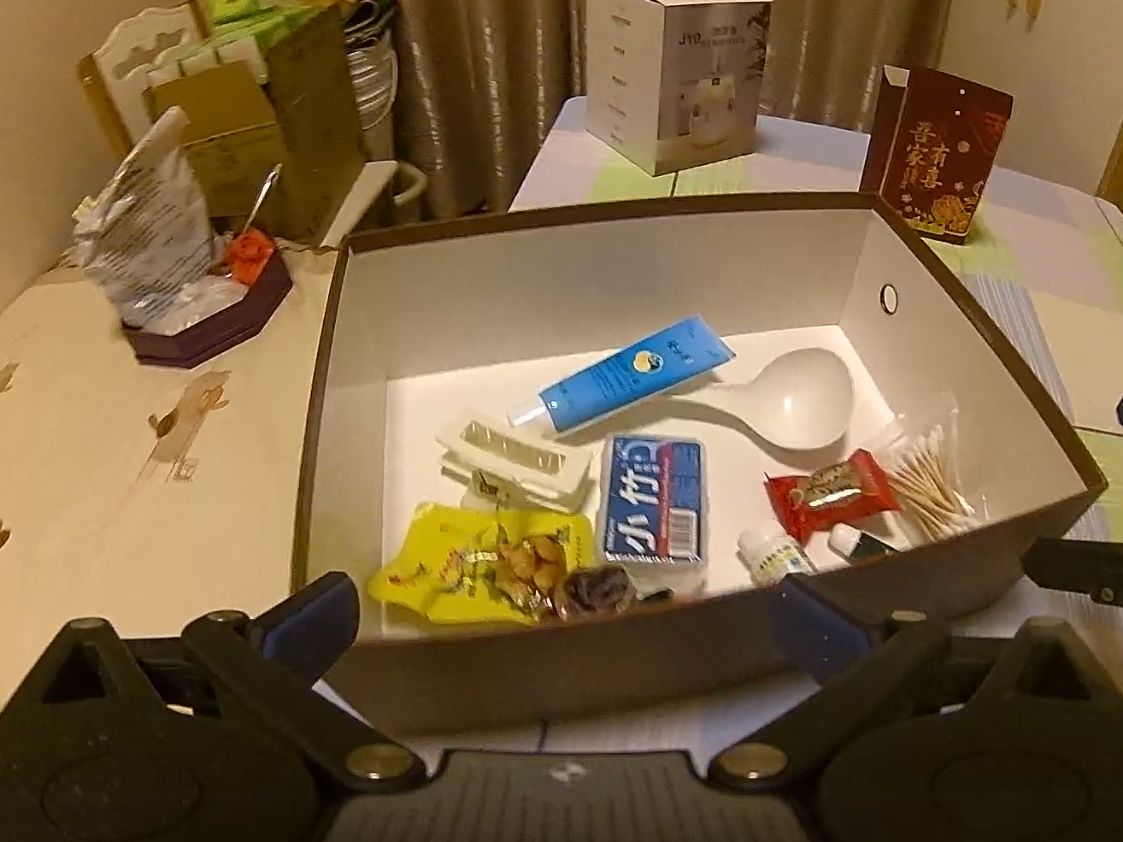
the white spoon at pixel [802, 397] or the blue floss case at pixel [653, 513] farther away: white spoon
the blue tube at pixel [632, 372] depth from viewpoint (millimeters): 376
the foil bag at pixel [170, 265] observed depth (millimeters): 877
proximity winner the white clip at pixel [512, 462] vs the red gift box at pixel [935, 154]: white clip
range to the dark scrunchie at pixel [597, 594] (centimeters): 28.4
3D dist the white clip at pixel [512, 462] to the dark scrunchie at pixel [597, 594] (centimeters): 10.4
